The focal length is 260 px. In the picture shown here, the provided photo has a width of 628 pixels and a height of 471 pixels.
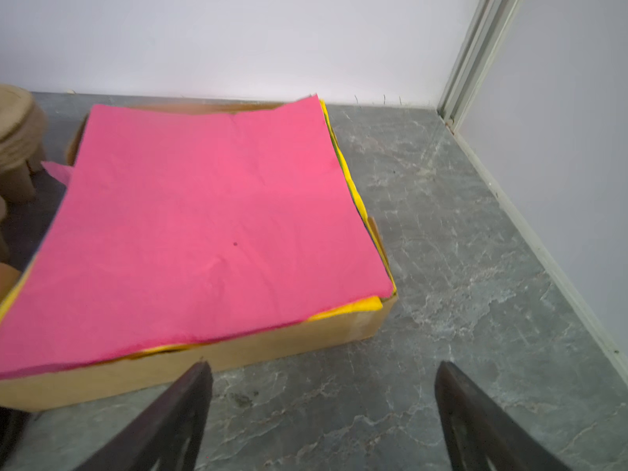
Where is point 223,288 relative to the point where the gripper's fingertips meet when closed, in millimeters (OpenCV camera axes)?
(-53, -21, 52)

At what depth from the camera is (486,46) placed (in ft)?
1.125

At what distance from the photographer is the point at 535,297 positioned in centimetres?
21.9

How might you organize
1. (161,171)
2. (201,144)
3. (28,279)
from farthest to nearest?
(201,144) → (161,171) → (28,279)

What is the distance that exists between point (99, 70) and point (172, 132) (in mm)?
244

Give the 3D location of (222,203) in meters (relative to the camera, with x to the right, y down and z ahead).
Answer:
(-0.064, -0.021, 0.187)

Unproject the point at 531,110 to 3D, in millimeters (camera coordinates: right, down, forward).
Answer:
(249, -133, 293)

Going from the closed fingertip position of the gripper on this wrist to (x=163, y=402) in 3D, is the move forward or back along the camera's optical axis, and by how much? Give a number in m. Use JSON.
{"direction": "back", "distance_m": 0.018}

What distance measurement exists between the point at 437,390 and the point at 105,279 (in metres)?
0.169

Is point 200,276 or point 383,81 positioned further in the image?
point 383,81

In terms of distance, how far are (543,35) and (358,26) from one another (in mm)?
211

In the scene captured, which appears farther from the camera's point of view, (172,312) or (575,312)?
(575,312)

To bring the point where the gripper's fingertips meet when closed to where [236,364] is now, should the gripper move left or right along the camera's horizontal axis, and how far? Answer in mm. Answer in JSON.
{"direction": "left", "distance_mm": 50}

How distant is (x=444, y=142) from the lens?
1.174 feet

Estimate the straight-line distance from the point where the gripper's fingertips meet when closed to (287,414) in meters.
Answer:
0.083

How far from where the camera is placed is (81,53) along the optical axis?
0.340 meters

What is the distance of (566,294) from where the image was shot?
223 millimetres

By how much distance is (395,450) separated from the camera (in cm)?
15.2

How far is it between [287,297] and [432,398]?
113 mm

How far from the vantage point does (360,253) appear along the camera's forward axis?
161 mm

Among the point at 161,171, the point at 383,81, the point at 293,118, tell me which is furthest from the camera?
the point at 383,81

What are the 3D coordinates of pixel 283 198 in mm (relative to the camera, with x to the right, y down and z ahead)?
(-22, -26, 193)

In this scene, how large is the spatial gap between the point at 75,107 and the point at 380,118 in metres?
0.408

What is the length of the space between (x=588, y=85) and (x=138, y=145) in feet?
1.326

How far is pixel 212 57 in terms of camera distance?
0.356 meters

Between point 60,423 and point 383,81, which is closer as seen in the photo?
point 60,423

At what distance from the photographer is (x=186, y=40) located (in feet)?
1.114
